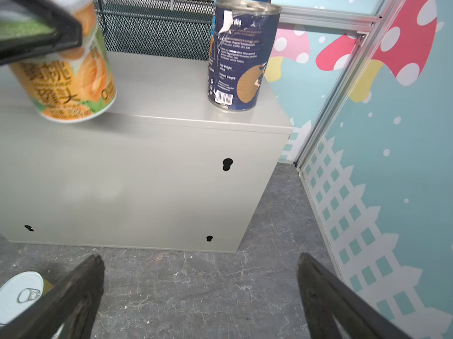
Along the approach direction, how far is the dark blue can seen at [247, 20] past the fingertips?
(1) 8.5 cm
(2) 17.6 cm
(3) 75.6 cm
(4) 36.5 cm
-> (2)
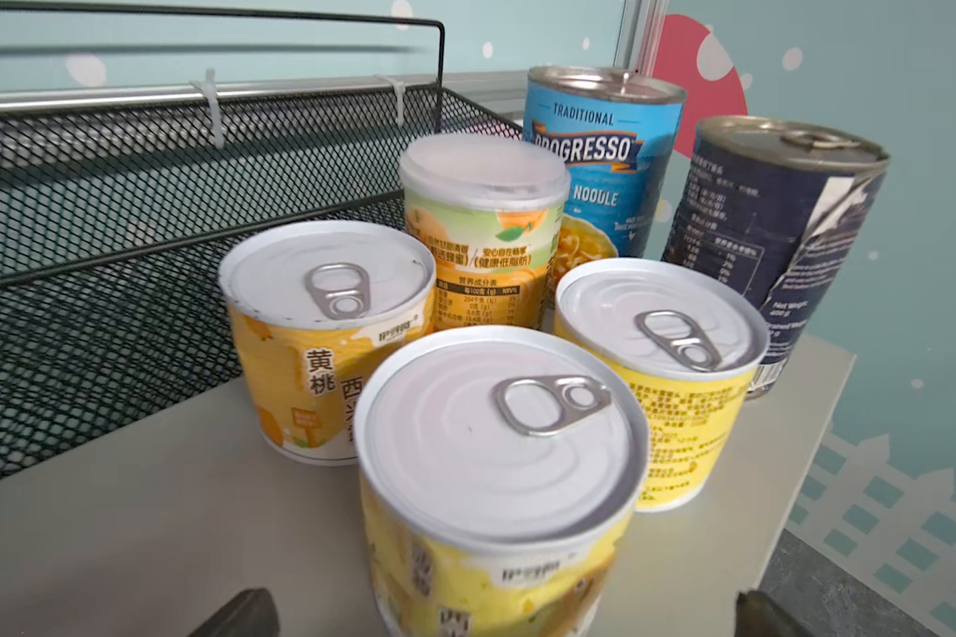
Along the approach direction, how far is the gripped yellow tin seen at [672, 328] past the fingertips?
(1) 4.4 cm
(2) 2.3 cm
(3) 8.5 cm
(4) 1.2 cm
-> (3)
